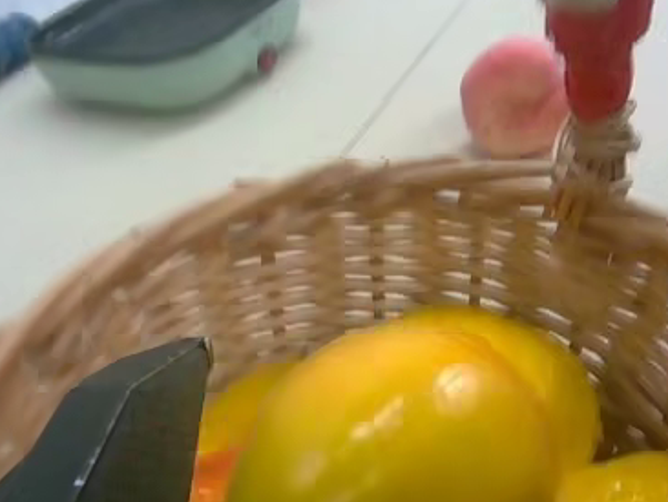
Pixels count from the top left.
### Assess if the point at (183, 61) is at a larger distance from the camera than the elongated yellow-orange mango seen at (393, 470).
Yep.

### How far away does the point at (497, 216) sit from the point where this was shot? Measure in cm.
About 20.8 cm from the camera.

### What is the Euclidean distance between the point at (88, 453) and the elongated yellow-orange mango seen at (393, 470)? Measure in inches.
approx 2.0 in

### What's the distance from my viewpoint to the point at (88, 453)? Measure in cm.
The point at (88, 453) sits about 6.6 cm away.

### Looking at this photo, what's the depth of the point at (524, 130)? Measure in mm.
Estimated at 370 mm.

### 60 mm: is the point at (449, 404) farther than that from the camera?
Yep.

